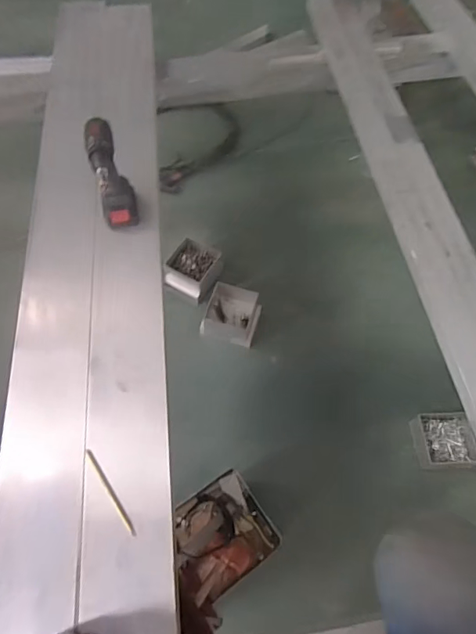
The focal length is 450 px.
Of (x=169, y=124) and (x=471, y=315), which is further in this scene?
(x=169, y=124)

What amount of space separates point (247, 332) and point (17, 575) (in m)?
0.96

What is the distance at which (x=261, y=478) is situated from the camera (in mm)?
1413

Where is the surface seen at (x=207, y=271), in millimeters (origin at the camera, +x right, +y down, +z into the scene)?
(-108, -160, 1581)

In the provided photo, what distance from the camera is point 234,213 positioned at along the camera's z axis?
5.885 feet

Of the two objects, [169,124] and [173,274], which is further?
[169,124]

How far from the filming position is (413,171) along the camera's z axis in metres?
1.13

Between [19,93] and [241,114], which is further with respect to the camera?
[241,114]

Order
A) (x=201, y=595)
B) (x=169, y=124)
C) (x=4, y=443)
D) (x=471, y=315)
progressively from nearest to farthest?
(x=4, y=443)
(x=471, y=315)
(x=201, y=595)
(x=169, y=124)

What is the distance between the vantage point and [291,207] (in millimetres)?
1770

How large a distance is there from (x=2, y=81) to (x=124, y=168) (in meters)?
0.65

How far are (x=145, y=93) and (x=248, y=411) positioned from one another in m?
1.00

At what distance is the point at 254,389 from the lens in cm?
151.0

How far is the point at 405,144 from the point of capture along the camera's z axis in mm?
1183

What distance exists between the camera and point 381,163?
1.17m

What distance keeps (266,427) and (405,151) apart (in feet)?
2.99

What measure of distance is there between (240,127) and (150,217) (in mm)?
1098

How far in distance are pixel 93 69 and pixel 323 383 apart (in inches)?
45.53

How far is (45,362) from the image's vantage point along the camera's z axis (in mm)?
884

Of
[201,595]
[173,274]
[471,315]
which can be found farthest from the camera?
[173,274]

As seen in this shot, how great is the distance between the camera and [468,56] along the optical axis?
1.42 m

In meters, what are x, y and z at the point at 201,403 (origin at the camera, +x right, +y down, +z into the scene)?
(-0.120, 0.285, 1.493)

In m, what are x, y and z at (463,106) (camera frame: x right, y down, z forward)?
(0.943, -0.880, 1.896)
